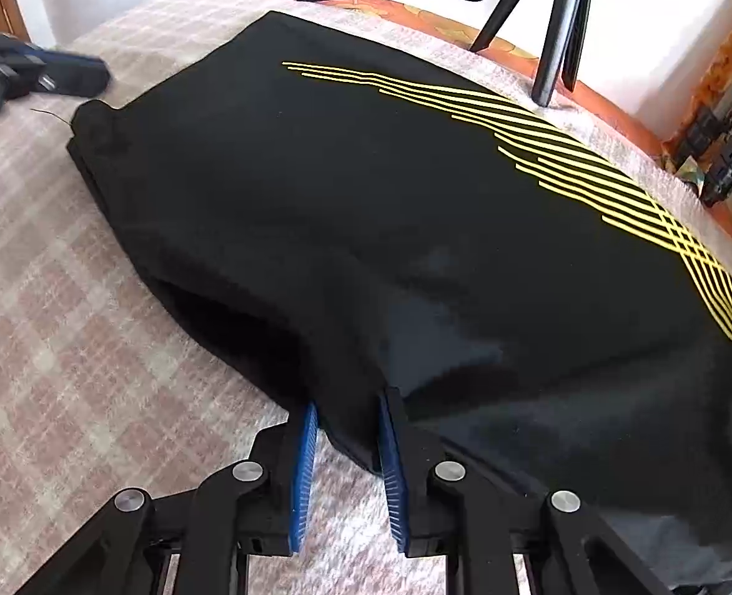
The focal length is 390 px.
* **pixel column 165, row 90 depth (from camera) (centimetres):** 20.3
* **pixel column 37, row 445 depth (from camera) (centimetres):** 10.3
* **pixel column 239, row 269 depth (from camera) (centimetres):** 13.4
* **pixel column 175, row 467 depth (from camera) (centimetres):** 11.2
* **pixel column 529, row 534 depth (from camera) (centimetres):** 6.3
